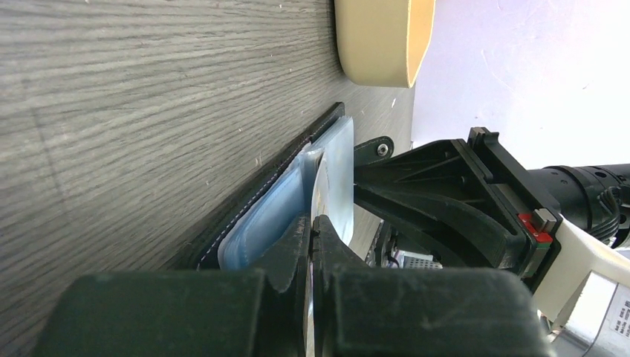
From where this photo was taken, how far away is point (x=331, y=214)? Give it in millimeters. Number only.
182
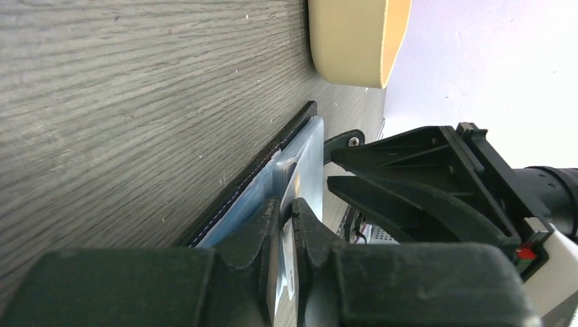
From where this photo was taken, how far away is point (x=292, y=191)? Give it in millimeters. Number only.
148
